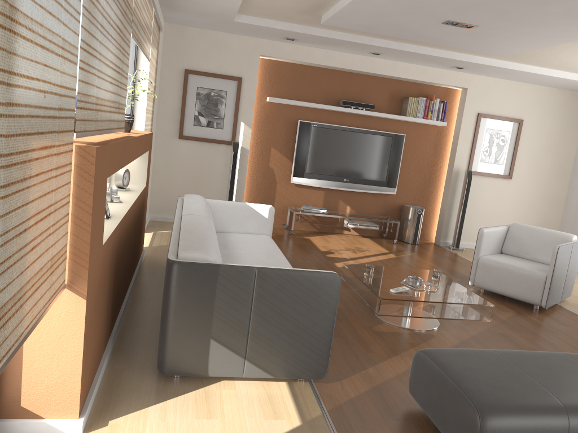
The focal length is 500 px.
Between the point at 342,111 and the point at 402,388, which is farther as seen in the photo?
the point at 342,111

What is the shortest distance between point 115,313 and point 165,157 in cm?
376

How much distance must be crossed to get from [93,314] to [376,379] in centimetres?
163

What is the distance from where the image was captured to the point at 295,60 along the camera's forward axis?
6.61m

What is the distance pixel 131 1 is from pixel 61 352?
215cm

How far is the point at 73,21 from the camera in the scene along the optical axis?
1.72 meters

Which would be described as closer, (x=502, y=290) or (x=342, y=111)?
(x=502, y=290)

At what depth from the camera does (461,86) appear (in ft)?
23.3

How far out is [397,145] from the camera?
7.25 meters

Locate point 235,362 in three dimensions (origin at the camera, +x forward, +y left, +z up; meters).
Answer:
(2.62, 0.28, -0.77)

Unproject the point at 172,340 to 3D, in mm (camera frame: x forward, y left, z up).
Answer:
(2531, 589, -629)

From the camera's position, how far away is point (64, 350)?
2.03 metres

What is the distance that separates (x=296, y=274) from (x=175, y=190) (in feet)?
14.3

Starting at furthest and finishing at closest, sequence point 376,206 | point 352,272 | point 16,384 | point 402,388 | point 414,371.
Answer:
point 376,206, point 352,272, point 402,388, point 414,371, point 16,384

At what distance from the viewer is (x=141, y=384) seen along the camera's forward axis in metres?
2.54

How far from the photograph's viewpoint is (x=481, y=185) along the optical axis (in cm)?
744

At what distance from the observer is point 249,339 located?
2.61m

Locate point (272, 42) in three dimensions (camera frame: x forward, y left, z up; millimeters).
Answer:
(6503, 216, 2270)

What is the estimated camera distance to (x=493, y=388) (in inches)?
88.3

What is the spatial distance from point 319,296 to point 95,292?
110 cm

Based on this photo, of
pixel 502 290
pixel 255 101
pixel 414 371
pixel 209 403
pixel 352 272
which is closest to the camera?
pixel 209 403

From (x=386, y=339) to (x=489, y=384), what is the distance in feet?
4.29

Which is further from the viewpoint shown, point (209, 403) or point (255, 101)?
point (255, 101)
